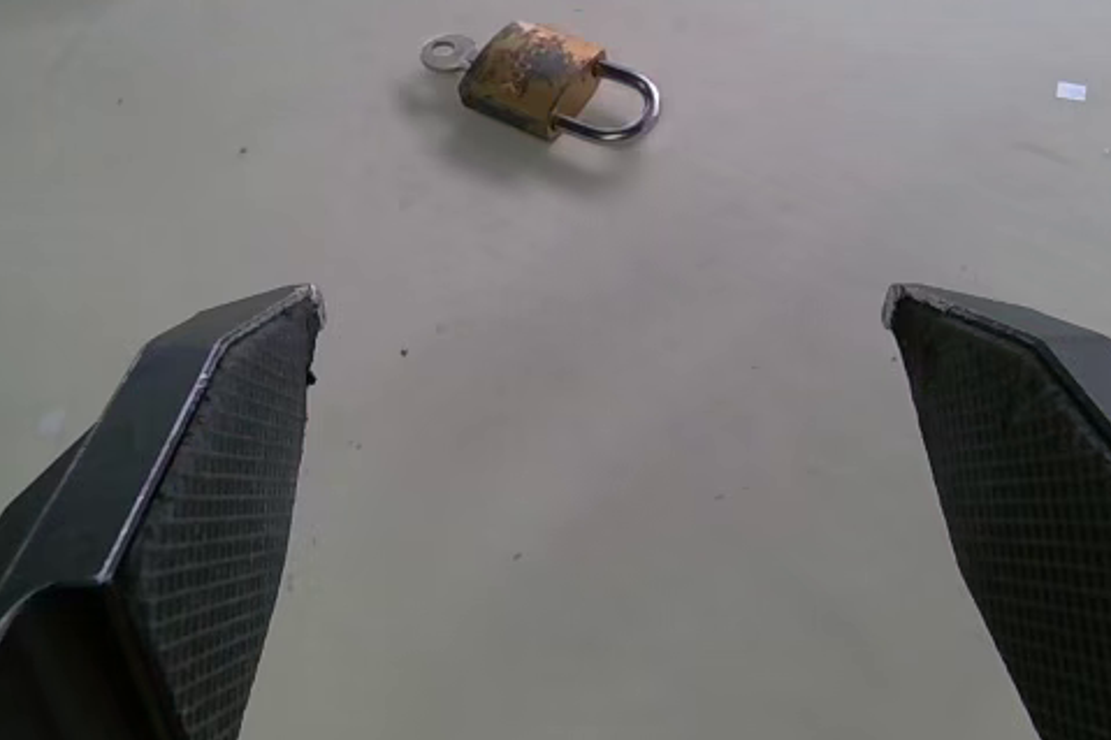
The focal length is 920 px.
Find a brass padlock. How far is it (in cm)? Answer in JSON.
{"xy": [534, 77], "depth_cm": 20.3}
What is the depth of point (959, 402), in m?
0.087
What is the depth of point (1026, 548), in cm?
7.5
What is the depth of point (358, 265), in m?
0.188
